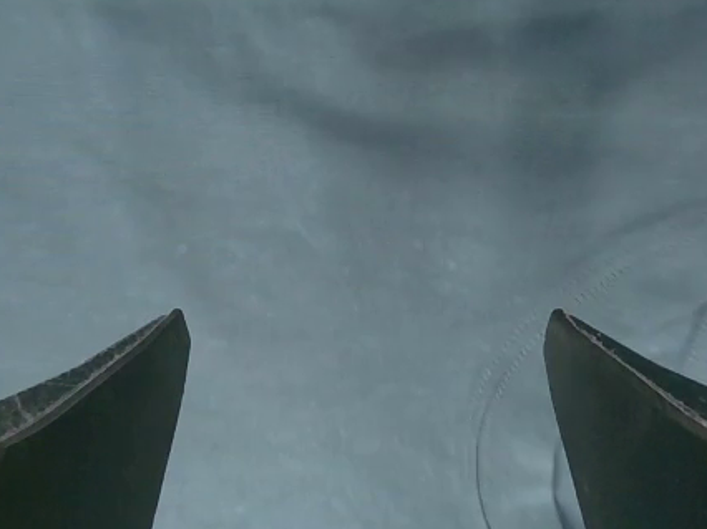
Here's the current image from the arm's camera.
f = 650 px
<question>Let me know the depth of the spot at pixel (477,208).</question>
<answer>0.199 metres.</answer>
<question>closest to cam between the spot at pixel (216,324) and the spot at pixel (613,232)?</question>
<answer>The spot at pixel (613,232).</answer>
<question>I'm wondering how far the spot at pixel (613,232) is from the spot at pixel (643,191).</question>
<answer>0.015 metres.</answer>
<question>which is deeper the spot at pixel (178,27) or the spot at pixel (331,397)</question>
<answer>The spot at pixel (331,397).</answer>
<question>Along the viewing direction, how far away is the spot at pixel (643,191)?</question>
<answer>0.189 metres.</answer>
<question>depth of the spot at pixel (364,237)</question>
<answer>0.208 metres.</answer>
